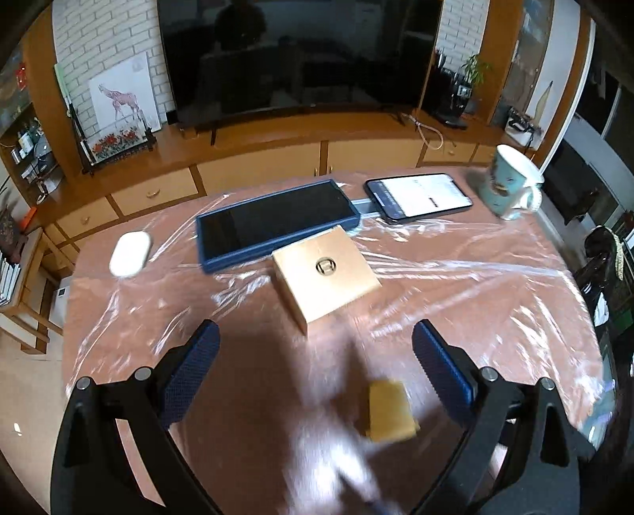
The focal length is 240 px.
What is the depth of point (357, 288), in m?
0.160
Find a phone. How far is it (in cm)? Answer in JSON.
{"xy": [403, 199], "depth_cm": 26.5}
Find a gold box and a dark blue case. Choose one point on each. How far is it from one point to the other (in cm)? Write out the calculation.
Gold box: at (322, 272), depth ~ 16.3 cm
Dark blue case: at (210, 265), depth ~ 19.8 cm
Gap in the image plane ~ 9.6 cm
Depth gap = 19.8 - 16.3 = 3.5 cm
Total distance = sqrt(gap in the image plane**2 + depth gap**2) = sqrt(9.6**2 + 3.5**2) = 10.2 cm
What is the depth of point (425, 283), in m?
0.213
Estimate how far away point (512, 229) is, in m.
0.264
